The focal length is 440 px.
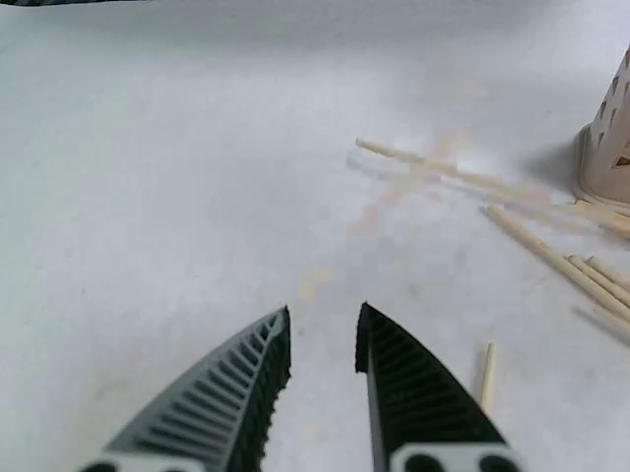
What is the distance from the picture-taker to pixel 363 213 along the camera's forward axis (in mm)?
256

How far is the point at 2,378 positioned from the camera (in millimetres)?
223

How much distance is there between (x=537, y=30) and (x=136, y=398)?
36.6cm

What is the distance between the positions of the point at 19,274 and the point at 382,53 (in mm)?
290

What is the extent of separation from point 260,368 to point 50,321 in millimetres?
188

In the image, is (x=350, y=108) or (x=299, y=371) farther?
(x=350, y=108)

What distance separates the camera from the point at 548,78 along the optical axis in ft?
1.002

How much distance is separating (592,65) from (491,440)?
0.318 m

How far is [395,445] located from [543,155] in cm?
23.7

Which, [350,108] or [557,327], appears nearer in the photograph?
[557,327]

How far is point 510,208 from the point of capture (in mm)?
247

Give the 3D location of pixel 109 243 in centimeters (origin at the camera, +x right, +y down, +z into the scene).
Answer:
(-12.2, 0.4, 26.4)

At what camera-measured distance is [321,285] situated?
0.232 metres

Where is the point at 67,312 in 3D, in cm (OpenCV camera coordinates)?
(-13.4, 4.0, 24.0)

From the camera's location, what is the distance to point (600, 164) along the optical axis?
229 mm

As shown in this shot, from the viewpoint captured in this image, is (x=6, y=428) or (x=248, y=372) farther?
(x=6, y=428)

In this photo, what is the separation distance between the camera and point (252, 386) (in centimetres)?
9.5

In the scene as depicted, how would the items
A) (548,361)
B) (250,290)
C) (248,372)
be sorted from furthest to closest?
1. (250,290)
2. (548,361)
3. (248,372)

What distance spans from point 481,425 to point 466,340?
0.425 feet

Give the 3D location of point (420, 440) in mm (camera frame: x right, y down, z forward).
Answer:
(19, 38, 83)

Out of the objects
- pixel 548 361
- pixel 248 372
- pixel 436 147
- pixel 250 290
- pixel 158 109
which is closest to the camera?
pixel 248 372

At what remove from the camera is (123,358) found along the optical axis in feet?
0.727

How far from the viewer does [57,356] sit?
226 mm
